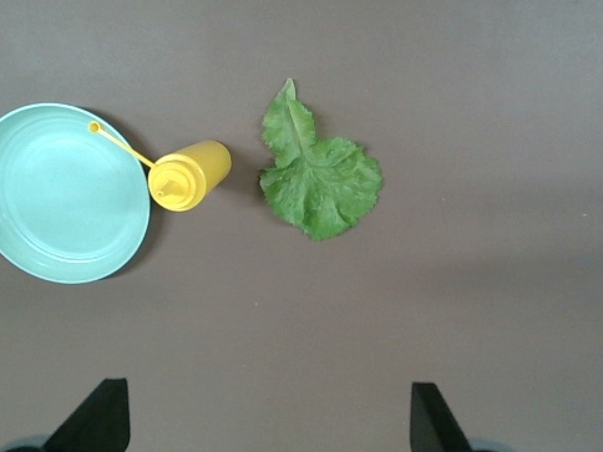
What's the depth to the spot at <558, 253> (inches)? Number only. 21.0
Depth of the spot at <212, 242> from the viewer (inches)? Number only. 21.7
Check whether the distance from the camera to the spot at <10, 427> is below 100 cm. yes
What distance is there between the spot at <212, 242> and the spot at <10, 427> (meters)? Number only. 0.375
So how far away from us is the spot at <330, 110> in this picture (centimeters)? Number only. 50.6
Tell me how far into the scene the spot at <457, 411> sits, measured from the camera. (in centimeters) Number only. 58.7
